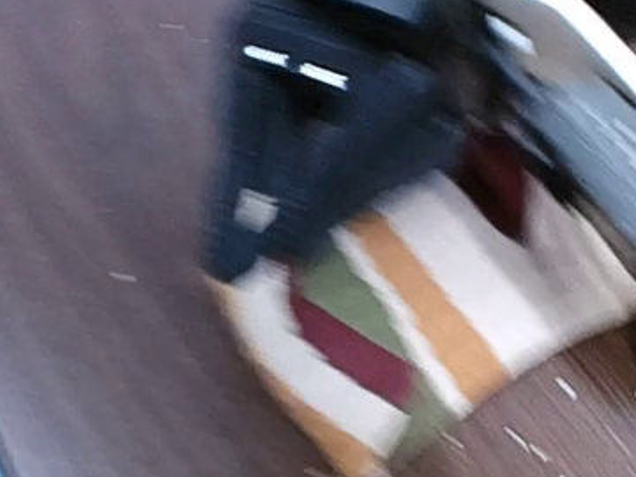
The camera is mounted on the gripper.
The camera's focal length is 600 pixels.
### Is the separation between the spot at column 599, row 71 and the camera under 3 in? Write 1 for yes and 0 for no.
0

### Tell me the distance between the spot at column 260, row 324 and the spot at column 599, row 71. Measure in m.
0.111

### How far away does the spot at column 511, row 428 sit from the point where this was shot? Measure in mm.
181

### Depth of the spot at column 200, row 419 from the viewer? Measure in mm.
161

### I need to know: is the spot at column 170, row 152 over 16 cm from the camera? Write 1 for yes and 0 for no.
1

